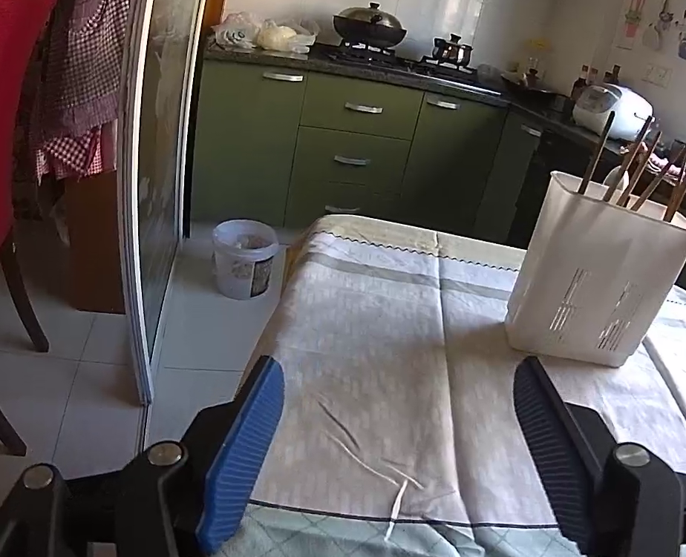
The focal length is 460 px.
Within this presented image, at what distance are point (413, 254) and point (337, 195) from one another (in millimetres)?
1406

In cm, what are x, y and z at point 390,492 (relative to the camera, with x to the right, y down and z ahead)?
(2.6, 13.1, 25.7)

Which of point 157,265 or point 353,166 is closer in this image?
point 157,265

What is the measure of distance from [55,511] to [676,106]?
6.953 ft

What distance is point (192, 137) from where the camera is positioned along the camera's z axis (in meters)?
1.643

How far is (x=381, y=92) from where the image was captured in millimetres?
1674

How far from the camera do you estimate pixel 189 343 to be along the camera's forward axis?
135.7 centimetres

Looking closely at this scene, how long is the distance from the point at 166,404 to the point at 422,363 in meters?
0.975

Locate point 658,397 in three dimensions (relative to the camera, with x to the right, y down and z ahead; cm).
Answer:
(30.2, 12.2, 35.6)

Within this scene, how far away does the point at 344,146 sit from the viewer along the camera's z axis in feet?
5.834

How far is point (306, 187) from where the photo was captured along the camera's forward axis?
185.5 centimetres

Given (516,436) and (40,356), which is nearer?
(516,436)

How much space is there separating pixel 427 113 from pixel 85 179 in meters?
1.303

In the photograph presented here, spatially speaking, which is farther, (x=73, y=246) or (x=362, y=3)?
(x=362, y=3)

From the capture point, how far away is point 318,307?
410 millimetres

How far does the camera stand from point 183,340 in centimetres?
135.9

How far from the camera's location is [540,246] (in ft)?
1.177
